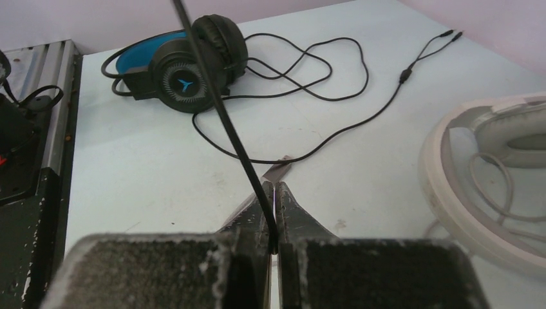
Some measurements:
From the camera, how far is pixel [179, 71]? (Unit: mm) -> 345 mm from the camera.
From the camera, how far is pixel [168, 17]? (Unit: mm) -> 610 mm from the camera.
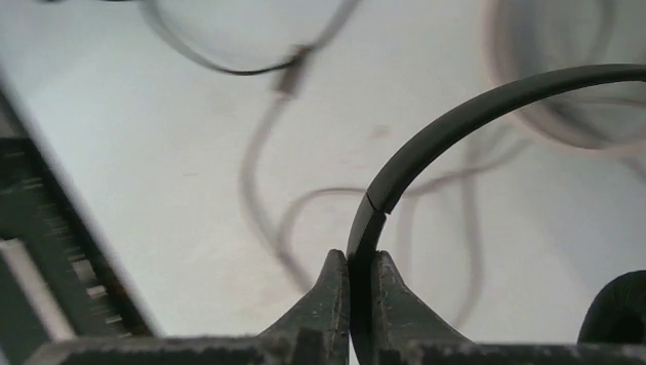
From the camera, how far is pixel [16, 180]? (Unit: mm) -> 450 mm from the camera.
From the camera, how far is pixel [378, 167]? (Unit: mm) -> 376 mm from the camera.
